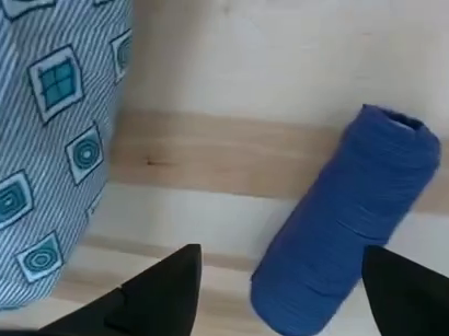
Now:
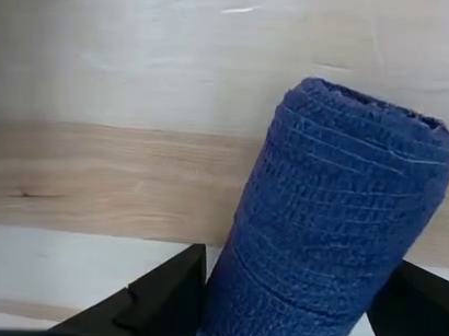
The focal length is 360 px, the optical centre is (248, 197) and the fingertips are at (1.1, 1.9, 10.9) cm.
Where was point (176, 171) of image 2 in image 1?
[257, 146]
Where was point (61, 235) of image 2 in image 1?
[173, 192]
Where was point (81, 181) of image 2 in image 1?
[190, 152]
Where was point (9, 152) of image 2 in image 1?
[143, 132]
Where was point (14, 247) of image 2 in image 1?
[137, 202]
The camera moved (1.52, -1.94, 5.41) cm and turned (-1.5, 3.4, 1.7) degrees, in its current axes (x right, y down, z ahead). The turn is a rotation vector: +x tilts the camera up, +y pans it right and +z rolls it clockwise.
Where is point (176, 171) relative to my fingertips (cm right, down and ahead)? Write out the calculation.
In image 1: (257, 146)
Lens distortion: small
Corrected for the turn = (257, 146) rotated by (1.5, -3.4, -1.7) degrees = (234, 136)
Parallax in x = 234 − 176 = 58 px
Pixels from centre = 234 − 248 = -14 px
Depth = (focal length × move right − pixels from centre × move ahead) / parallax = (360 × 1.52 − (-14) × 5.41) / 58 = (547.2 − (-75.74)) / 58 = 622.94 / 58 = 10.7 cm
Right of the camera = (x − centre x) × depth / focal length = (176 − 248) × 10.7 / 360 = -2.1 cm
Down from the camera = (y − centre y) × depth / focal length = (171 − 197) × 10.7 / 360 = -0.8 cm
From the fingertips = (right, down, depth) − fingertips = (-2.1, -0.8, 10.7) − (1.1, 1.9, 10.9) = (-3.2, -2.7, -0.2) cm
Is that point where the fingertips would close? no
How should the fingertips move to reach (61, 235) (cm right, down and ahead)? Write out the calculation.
In image 1: (173, 192)
Lens distortion: small
Corrected for the turn = (173, 192) rotated by (1.5, -3.4, -1.7) degrees = (150, 185)
Parallax in x = 150 − 61 = 89 px
Pixels from centre = 150 − 248 = -98 px
Depth = (focal length × move right − pixels from centre × move ahead) / parallax = (360 × 1.52 − (-98) × 5.41) / 89 = (547.2 − (-530.18)) / 89 = 1077.38 / 89 = 12.1 cm
Right of the camera = (x − centre x) × depth / focal length = (61 − 248) × 12.1 / 360 = -6.3 cm
Down from the camera = (y − centre y) × depth / focal length = (235 − 197) × 12.1 / 360 = 1.3 cm
From the fingertips = (right, down, depth) − fingertips = (-6.3, 1.3, 12.1) − (1.1, 1.9, 10.9) = (-7.4, -0.6, 1.2) cm
Is that point where the fingertips would close? no
